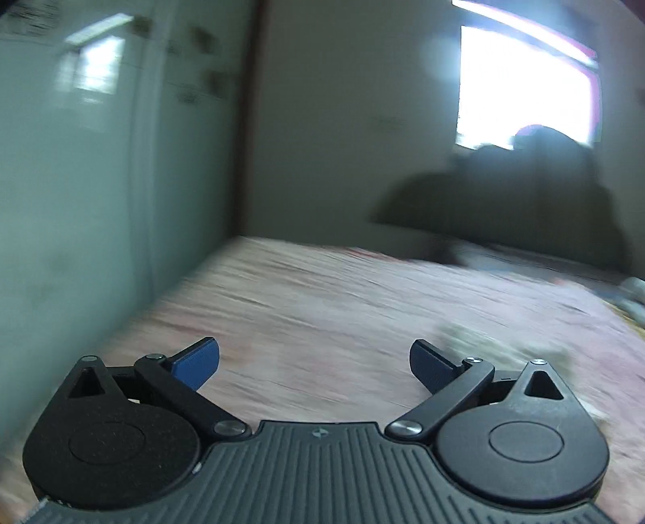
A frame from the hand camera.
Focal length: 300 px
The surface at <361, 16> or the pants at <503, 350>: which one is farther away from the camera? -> The surface at <361, 16>.
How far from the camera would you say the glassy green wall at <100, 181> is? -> 603 mm.
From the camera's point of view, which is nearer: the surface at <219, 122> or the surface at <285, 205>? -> The surface at <219, 122>.
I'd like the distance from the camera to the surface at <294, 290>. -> 587 mm.
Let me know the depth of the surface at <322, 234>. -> 1621 mm.
